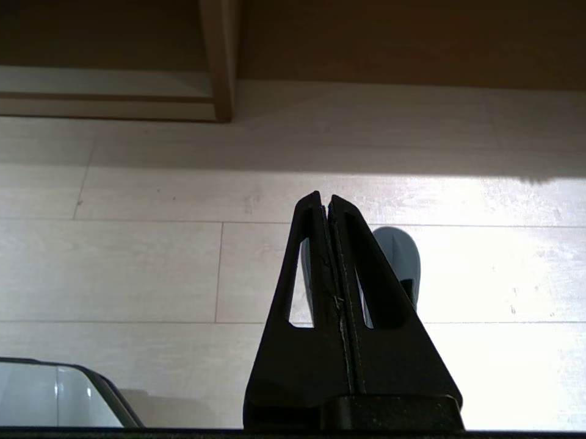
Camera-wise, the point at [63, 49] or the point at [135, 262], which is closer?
The point at [135, 262].
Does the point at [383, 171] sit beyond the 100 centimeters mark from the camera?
No.
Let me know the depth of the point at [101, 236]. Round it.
Around 74 centimeters.
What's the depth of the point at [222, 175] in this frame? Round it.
Around 82 centimeters.
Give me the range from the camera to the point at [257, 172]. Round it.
Around 83 centimeters.
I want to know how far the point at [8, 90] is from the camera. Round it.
Around 80 centimeters.
